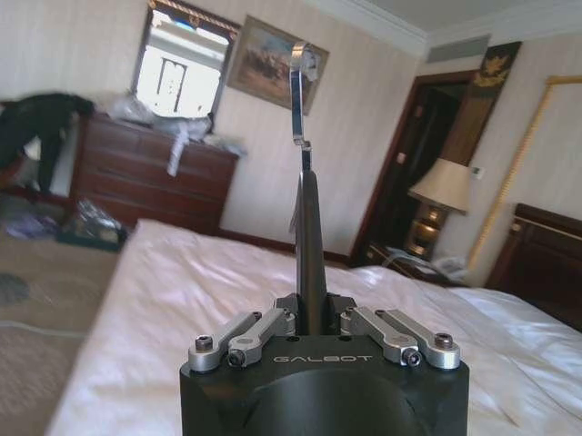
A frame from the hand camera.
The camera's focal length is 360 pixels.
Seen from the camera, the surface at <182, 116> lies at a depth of two hundred eighty-four centimetres.
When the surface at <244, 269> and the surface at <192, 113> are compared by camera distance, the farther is the surface at <192, 113>.
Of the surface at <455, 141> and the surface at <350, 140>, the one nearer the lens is the surface at <455, 141>.
